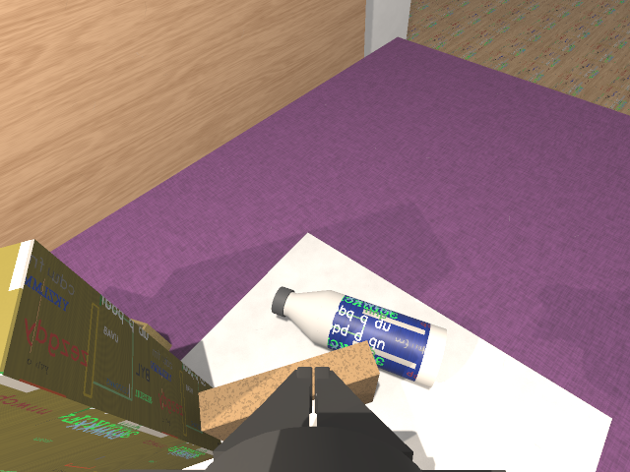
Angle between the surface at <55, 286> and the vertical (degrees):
0
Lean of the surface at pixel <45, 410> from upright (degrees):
0
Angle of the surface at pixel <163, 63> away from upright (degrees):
0
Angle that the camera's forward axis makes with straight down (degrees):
37
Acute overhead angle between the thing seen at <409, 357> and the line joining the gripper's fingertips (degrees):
23
